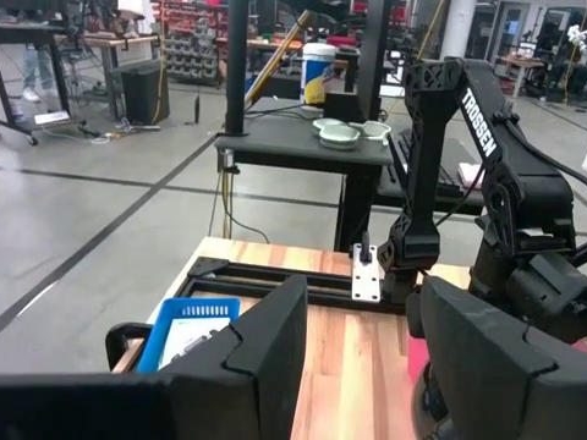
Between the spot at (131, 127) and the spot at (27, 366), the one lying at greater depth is the spot at (131, 127).
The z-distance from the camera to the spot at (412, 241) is 0.60 m.
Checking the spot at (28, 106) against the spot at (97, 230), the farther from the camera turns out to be the spot at (28, 106).
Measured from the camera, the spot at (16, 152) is 3.40 m away.
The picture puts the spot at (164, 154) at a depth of 3.56 m.
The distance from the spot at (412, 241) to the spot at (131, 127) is 3.92 m.
